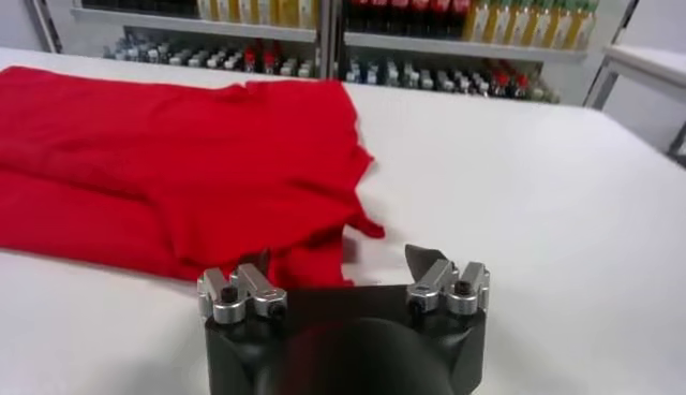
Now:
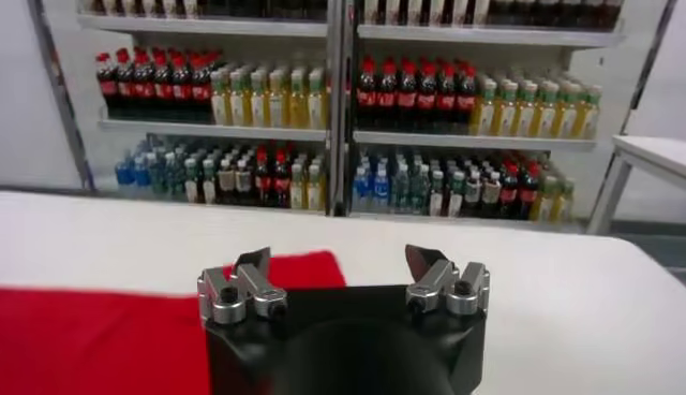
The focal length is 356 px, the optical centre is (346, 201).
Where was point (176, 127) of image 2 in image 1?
[156, 19]
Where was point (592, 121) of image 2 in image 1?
[586, 31]
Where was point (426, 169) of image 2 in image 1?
[416, 76]
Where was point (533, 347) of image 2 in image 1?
[498, 169]
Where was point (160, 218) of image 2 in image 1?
[152, 74]
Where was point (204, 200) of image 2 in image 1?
hidden
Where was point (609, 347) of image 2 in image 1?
[563, 172]
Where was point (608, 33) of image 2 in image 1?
out of view
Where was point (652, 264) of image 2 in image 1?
[614, 127]
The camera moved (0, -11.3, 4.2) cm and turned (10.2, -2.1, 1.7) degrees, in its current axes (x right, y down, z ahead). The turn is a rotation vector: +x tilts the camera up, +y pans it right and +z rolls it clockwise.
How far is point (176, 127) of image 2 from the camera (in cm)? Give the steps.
Match in image 1: (156, 19)
Lens distortion: small
Without the rotation = (156, 19) rotated by (-10.2, 2.1, -1.7) degrees = (181, 100)
Disparity in y = 100 - 127 = -27 px
Pixels from centre = 100 - 201 = -101 px
Depth = (focal length * move down - pixels from centre * move ahead) / disparity = (356 * (-11.3) - (-101) * 4.2) / (-27) = (-4022.8 - (-424.2)) / (-27) = -3598.6 / (-27) = 133.3 cm
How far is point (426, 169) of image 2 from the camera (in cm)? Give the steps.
Match in image 1: (416, 76)
Lens distortion: small
Without the rotation = (416, 76) rotated by (-10.2, 2.1, -1.7) degrees = (424, 141)
Disparity in y = 141 - 169 = -28 px
Pixels from centre = 141 - 201 = -60 px
Depth = (focal length * move down - pixels from centre * move ahead) / disparity = (356 * (-11.3) - (-60) * 4.2) / (-28) = (-4022.8 - (-252)) / (-28) = -3770.8 / (-28) = 134.7 cm
